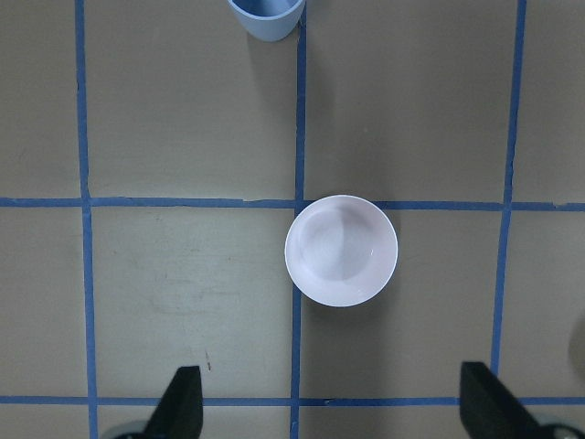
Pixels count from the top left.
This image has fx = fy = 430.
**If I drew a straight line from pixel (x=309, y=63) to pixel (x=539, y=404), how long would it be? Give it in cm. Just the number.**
48.7

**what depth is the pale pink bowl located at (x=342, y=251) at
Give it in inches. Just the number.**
19.2

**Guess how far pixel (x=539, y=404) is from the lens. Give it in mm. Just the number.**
517

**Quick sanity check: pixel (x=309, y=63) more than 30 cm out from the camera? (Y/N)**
Y

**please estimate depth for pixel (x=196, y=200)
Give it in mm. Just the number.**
480

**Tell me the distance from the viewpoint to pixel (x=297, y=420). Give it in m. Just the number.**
0.516

